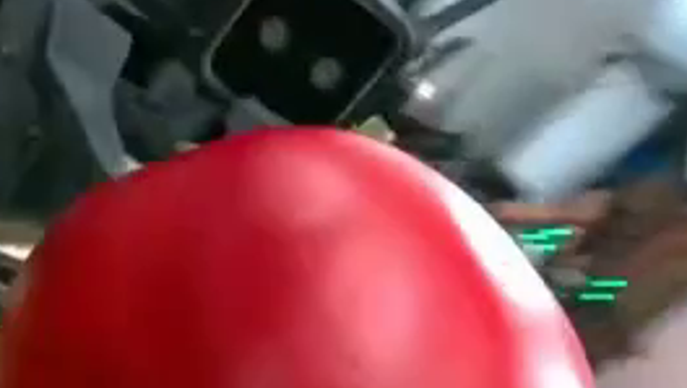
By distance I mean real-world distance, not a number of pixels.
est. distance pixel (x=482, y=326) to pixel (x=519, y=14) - 471.7 cm.
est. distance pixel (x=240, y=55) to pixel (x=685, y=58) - 441.8 cm.
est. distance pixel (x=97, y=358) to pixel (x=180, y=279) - 1.0 cm.
